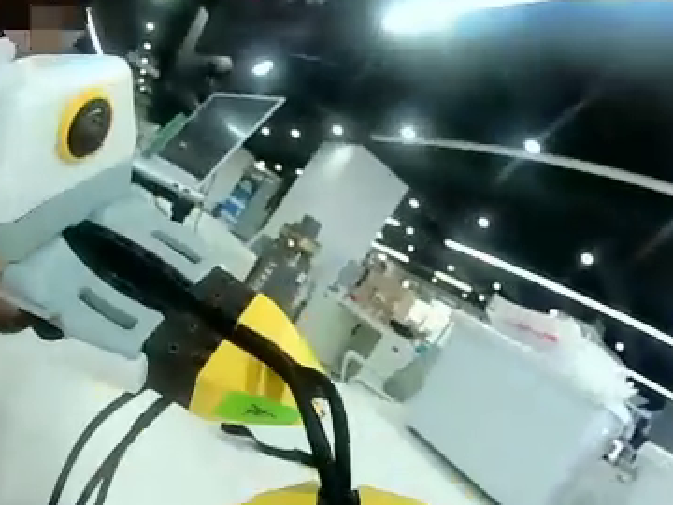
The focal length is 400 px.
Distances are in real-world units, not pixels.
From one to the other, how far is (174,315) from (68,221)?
6.0cm

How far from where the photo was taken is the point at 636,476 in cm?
40.7

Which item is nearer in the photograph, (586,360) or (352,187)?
(586,360)

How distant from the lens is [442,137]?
13.423 feet

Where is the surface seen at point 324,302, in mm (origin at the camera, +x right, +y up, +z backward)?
(-124, -507, -4030)

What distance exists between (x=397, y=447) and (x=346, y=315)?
3328mm

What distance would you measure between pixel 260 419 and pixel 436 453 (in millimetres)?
729

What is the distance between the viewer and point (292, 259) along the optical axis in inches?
20.51

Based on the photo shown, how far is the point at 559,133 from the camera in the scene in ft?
9.355

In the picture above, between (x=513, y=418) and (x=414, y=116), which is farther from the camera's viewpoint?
(x=414, y=116)

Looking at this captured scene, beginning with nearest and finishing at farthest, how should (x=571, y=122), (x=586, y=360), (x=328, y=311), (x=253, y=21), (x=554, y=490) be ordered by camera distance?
(x=554, y=490) → (x=586, y=360) → (x=253, y=21) → (x=571, y=122) → (x=328, y=311)

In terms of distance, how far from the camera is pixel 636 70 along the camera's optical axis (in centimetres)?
177.0

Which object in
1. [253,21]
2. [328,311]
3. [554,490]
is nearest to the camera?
[554,490]

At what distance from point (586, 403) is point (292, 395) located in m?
0.612

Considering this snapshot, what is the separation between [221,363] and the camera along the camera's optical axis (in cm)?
13.1

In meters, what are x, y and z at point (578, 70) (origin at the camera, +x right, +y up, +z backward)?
(1.648, 1.326, -2.166)

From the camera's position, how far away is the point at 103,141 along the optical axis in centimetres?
12.9

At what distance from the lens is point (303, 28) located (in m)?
0.745

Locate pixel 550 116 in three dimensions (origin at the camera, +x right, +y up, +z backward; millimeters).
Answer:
(1727, 1160, -2773)

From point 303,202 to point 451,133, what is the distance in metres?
2.126

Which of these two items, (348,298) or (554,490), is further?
(348,298)

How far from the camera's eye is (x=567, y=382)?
1.844 ft

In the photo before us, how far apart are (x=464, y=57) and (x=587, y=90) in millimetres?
1049
